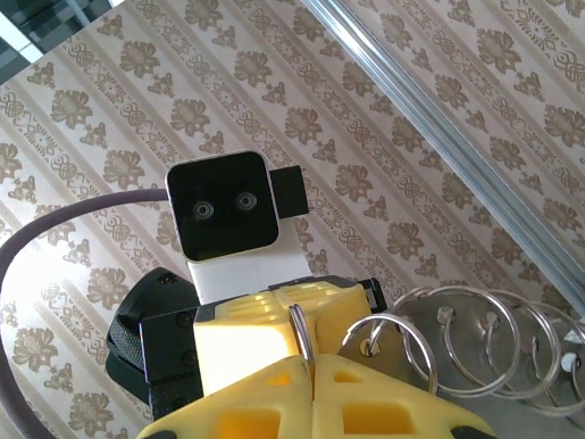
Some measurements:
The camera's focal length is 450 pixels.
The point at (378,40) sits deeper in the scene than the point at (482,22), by 21 cm.
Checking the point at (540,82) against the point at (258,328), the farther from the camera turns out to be the point at (540,82).
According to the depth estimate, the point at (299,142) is 78 cm from the camera.
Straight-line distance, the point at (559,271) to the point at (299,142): 52 cm.
